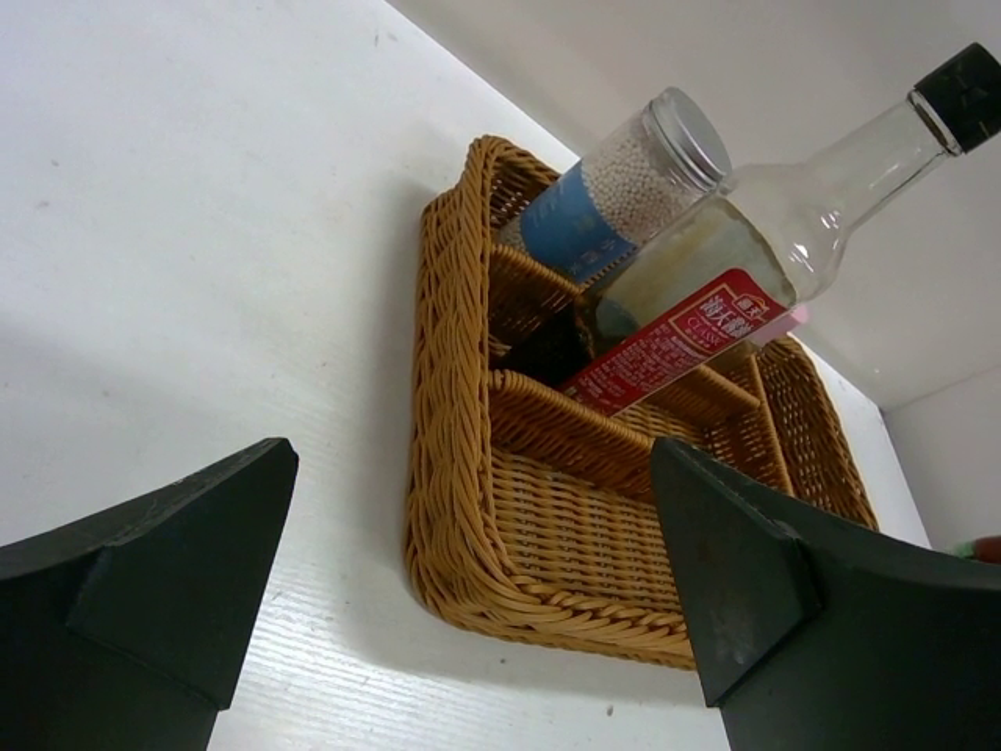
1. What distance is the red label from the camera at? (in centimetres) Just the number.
25.8
